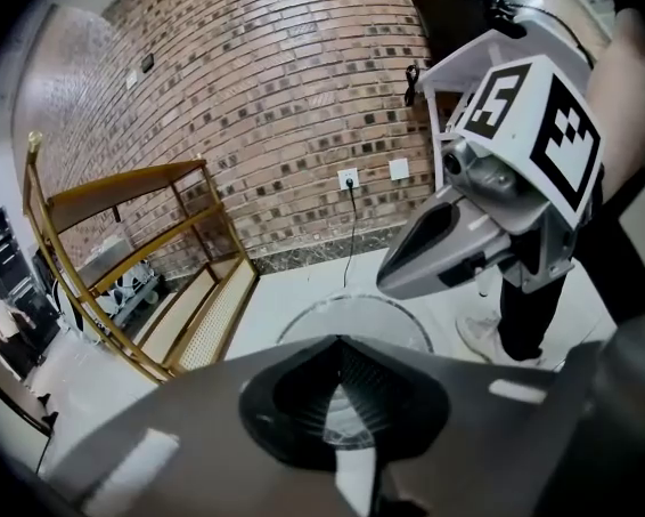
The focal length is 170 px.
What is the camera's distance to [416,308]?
514 millimetres

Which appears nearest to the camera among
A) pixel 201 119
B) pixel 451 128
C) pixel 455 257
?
pixel 455 257

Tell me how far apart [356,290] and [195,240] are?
92.7 cm

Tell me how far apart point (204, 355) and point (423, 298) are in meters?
0.76

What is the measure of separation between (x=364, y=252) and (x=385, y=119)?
0.64 m

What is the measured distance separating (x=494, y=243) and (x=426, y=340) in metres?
0.17

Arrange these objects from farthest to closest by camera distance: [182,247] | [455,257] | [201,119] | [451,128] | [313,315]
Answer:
[182,247]
[201,119]
[451,128]
[313,315]
[455,257]

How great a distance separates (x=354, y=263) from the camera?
84.4 cm

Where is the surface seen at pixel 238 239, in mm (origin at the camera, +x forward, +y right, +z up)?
(848, -435, 98)

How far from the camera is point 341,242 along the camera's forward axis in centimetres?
86.7

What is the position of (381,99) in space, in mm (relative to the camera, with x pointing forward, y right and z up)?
(533, 234, 659)

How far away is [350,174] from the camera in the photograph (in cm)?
70.2

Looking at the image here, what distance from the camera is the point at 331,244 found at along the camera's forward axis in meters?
0.88

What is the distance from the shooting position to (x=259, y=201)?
77.9cm

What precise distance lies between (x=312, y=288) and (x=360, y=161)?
60.1 centimetres

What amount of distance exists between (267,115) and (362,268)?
0.80 meters

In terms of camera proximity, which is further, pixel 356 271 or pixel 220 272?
pixel 220 272

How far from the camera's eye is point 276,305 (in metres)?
0.73

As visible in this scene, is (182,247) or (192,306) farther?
(182,247)

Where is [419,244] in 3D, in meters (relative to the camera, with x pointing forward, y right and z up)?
(0.143, 0.089, 0.012)

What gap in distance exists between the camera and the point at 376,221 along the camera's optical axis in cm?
82.0

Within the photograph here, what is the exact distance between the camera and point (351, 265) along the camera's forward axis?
0.84m

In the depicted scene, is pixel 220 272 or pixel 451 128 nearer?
pixel 451 128
